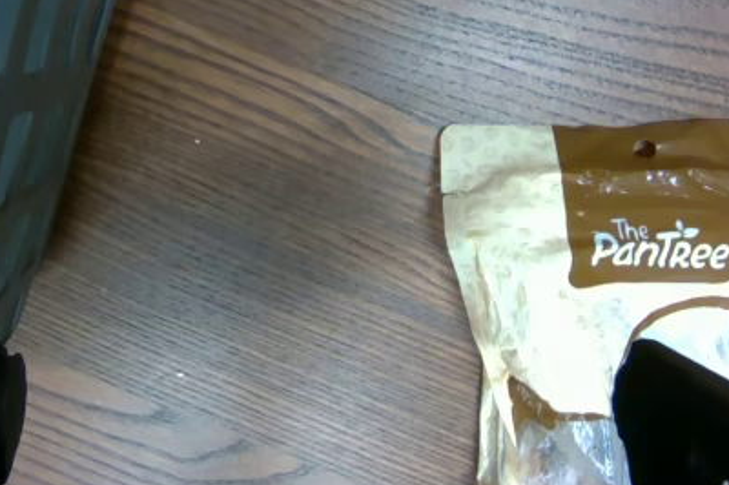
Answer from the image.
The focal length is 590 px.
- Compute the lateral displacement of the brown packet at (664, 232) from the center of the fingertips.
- right: 13.5 cm
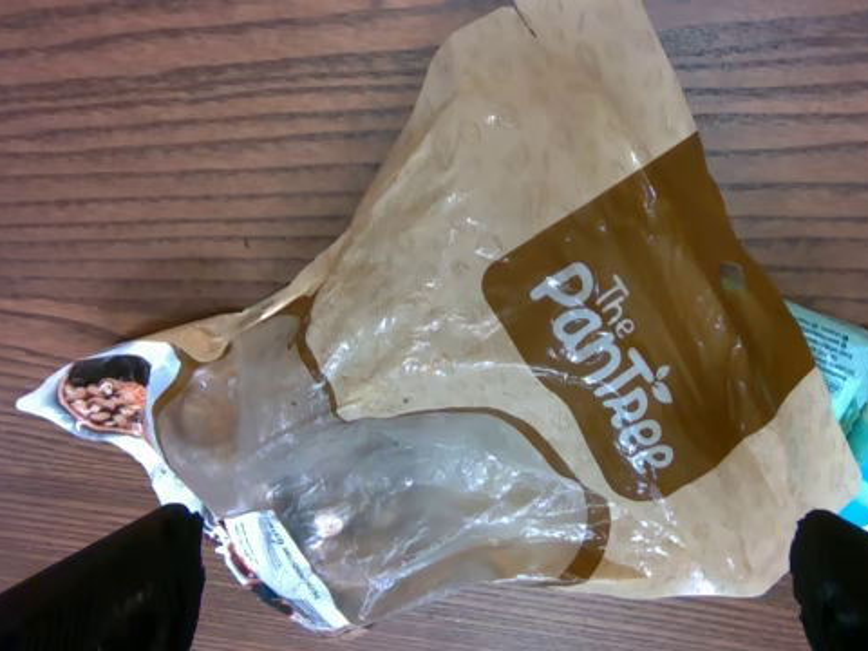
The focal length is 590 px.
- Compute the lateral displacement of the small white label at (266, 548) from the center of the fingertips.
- left: 7.9 cm
